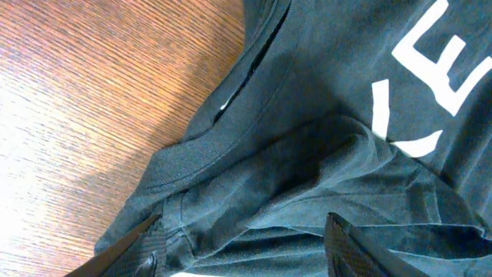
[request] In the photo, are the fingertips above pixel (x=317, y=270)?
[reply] Yes.
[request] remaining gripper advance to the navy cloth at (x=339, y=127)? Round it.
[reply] About 8 centimeters along the axis.
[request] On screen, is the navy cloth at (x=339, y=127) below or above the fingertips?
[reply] The navy cloth at (x=339, y=127) appears above the fingertips in the image.
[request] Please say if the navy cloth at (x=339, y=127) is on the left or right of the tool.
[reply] I'd say right.
